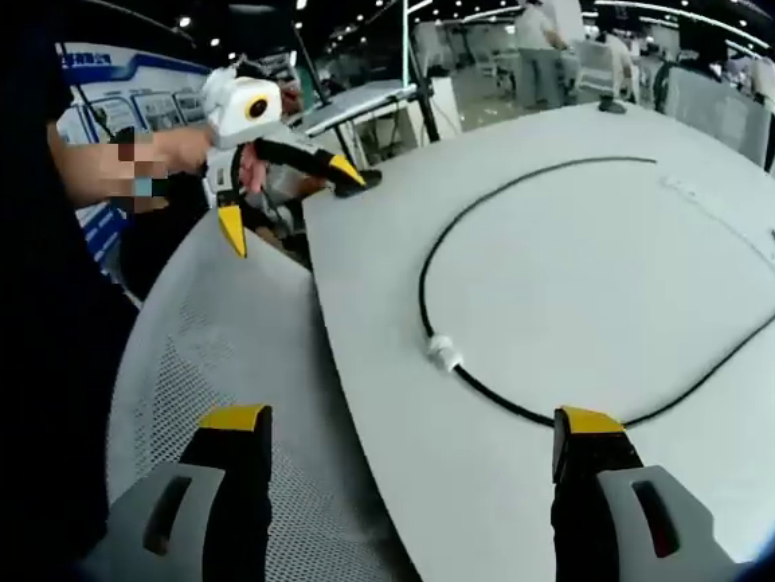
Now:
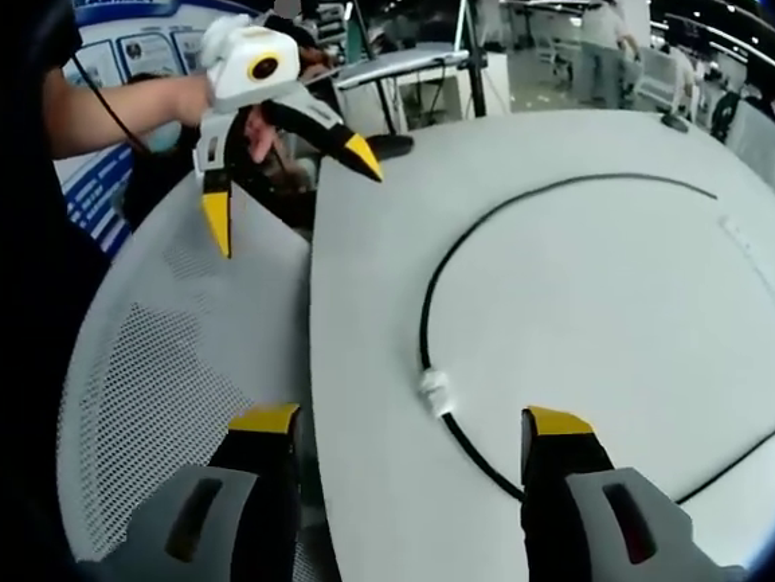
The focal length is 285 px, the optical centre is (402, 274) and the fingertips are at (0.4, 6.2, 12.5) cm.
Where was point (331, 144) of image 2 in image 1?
[317, 166]
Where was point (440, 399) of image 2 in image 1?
[448, 356]
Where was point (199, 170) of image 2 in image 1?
[211, 193]
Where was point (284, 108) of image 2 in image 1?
[272, 143]
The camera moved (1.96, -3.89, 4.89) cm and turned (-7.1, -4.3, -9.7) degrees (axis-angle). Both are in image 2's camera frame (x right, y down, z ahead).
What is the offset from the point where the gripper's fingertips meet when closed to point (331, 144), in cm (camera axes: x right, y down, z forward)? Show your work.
In image 1: (317, 166)
Lens distortion: too large to triangulate
Depth by eye ≈ 23.2 cm
Right of the camera ≈ -6.4 cm
Down from the camera ≈ -11.7 cm
Offset = (right, down, depth) - fingertips = (-6.4, -11.7, 23.2) - (0.4, 6.2, 12.5) = (-6.8, -17.9, 10.7) cm
Between the fingers? no
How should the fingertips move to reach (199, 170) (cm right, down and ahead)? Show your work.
In image 1: (211, 193)
Lens distortion: too large to triangulate
Depth by eye ≈ 16.5 cm
Right of the camera ≈ -15.4 cm
Down from the camera ≈ -7.9 cm
Offset = (right, down, depth) - fingertips = (-15.4, -7.9, 16.5) - (0.4, 6.2, 12.5) = (-15.8, -14.1, 4.0) cm
Between the fingers? no
